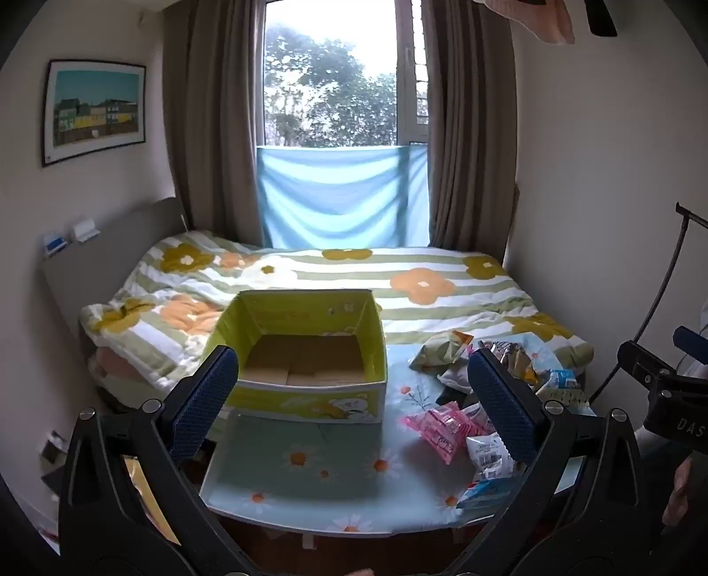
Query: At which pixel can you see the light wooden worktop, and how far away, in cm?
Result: No light wooden worktop in view
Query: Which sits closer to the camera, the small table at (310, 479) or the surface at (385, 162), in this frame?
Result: small table at (310, 479)
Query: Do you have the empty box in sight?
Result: Yes
